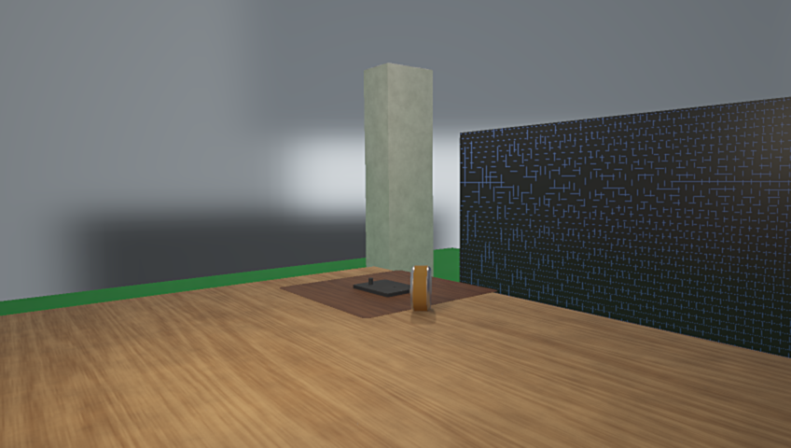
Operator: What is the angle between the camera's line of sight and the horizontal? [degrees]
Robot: 5
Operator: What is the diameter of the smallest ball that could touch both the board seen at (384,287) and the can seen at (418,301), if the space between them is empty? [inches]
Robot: 3.6
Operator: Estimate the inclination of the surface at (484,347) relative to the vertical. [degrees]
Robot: 90
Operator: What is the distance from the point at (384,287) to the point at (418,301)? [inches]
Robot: 8.9
